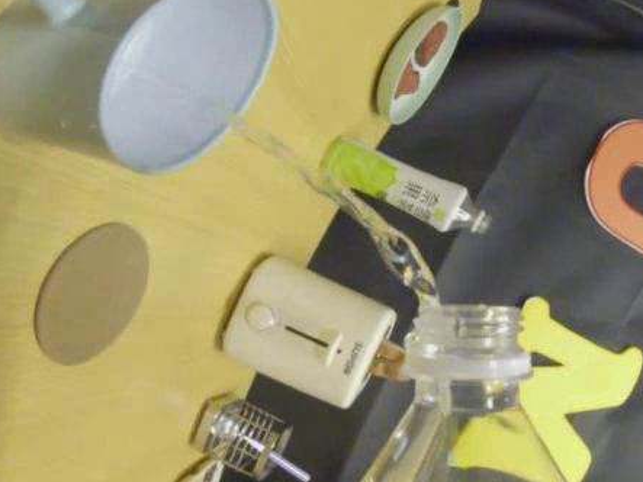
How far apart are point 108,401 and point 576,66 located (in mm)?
903

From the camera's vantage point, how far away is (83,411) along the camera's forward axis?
0.368 m

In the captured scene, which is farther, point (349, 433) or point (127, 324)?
point (349, 433)

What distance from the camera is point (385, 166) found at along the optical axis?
51.0 centimetres

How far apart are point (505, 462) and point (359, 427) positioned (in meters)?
0.686

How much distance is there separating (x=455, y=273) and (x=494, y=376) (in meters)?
0.647

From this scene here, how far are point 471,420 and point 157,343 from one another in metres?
0.418

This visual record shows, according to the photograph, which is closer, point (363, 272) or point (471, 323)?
point (471, 323)

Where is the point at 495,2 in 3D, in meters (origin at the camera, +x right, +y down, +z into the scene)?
(0.270, -0.549, 0.746)

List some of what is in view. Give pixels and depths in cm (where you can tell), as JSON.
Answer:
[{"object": "round brown coaster", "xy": [92, 292], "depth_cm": 34.0}, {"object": "pale blue mug", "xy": [138, 70]}]

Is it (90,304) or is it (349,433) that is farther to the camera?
(349,433)

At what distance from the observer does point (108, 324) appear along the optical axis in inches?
14.75

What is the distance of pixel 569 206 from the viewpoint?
0.702 meters

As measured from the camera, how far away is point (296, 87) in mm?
460

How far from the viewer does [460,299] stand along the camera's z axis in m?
0.713

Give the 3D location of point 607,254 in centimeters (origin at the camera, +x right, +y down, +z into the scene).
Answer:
(47.5, 1.0, 68.6)

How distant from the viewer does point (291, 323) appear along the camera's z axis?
471 mm

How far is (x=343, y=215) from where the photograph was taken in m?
0.753
